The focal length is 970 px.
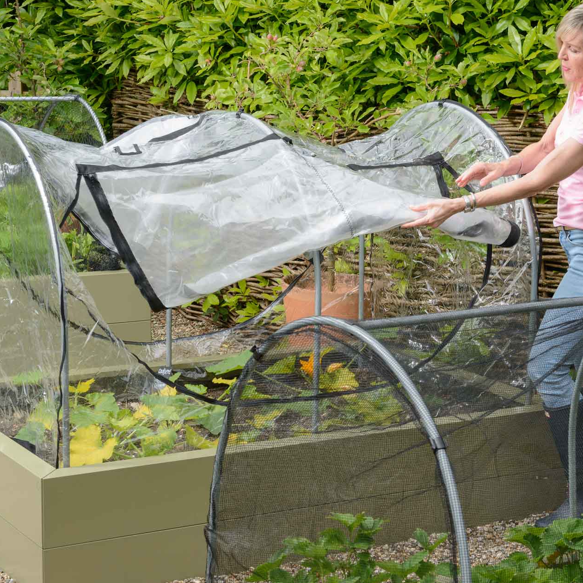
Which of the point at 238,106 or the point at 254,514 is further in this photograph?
the point at 238,106

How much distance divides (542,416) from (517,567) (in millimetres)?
345

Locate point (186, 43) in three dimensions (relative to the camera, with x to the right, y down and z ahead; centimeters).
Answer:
(-66, -155, 606)

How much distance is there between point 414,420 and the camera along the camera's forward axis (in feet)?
5.98

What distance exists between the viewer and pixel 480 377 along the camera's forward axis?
2.14 meters

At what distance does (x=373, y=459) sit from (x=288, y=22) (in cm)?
390

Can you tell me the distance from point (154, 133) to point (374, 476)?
2.29m

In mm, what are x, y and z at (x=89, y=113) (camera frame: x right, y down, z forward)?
(-1234, -1092, 5906)

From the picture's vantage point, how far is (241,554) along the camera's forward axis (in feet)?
6.98

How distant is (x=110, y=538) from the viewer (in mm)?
2963

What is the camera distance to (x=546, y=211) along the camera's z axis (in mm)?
4516

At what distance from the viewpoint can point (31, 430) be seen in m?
3.20

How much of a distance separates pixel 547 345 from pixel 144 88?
5.24 metres

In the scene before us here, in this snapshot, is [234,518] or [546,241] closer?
[234,518]

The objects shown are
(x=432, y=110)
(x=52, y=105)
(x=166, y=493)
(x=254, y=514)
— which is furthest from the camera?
(x=52, y=105)

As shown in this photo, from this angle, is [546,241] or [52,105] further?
[52,105]

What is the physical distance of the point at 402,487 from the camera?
6.43 ft

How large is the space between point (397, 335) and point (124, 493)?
1.31 metres

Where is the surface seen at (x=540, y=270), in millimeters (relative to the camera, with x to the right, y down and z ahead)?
(1137, -97, 4439)

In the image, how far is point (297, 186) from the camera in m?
3.12

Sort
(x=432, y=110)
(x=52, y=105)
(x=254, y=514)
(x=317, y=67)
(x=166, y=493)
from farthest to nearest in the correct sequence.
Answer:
(x=52, y=105)
(x=317, y=67)
(x=432, y=110)
(x=166, y=493)
(x=254, y=514)

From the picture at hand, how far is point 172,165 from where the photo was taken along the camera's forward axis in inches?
126

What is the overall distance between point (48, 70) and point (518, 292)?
178 inches
